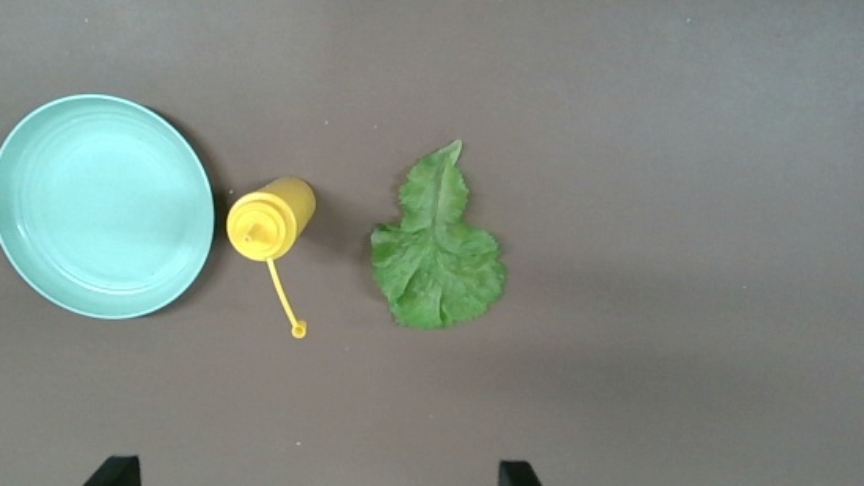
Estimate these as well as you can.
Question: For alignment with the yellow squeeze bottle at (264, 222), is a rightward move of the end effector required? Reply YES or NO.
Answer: NO.

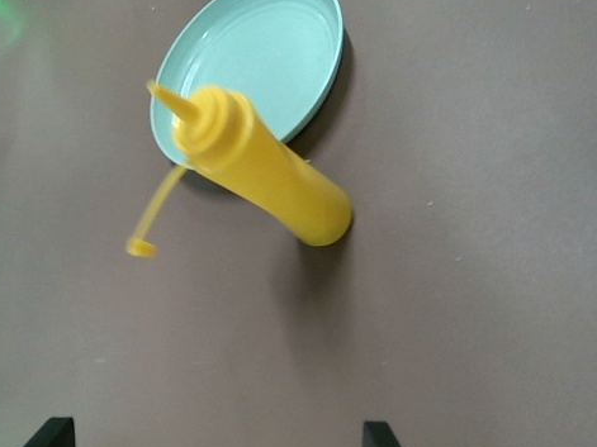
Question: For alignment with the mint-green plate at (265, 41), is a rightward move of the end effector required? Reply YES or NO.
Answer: YES.

